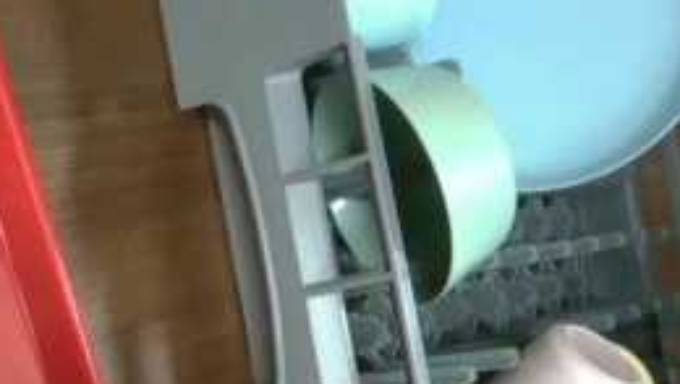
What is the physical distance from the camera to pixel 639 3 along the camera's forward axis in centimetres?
48.2

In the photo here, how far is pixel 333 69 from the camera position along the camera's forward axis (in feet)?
1.260

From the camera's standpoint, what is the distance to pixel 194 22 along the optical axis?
41.3cm

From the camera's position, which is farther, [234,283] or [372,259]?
[234,283]

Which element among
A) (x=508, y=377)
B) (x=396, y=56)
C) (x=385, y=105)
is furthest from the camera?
(x=508, y=377)

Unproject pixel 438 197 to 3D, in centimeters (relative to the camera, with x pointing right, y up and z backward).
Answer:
(3.9, -0.3, -36.4)

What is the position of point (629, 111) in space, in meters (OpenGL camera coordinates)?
(0.149, 0.041, -0.480)

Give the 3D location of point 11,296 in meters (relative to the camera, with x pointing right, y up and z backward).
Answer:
(-0.129, -0.041, -0.318)

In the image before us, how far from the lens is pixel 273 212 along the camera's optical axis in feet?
1.283

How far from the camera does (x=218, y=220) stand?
16.88 inches

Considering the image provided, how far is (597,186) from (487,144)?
15.73 inches

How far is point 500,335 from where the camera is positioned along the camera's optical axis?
0.605m

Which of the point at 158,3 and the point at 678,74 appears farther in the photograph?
the point at 678,74

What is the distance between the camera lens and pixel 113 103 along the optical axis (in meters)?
0.389

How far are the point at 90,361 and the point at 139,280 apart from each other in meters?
0.060

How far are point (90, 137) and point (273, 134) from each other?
0.082 metres

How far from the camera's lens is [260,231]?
39.6cm

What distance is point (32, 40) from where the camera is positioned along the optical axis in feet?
1.179

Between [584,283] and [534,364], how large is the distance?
283 millimetres

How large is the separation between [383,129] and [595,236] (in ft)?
1.331

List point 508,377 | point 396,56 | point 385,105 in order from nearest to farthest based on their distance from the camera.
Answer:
point 385,105 → point 396,56 → point 508,377

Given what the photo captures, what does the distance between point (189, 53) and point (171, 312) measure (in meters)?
0.126

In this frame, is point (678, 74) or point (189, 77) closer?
point (189, 77)
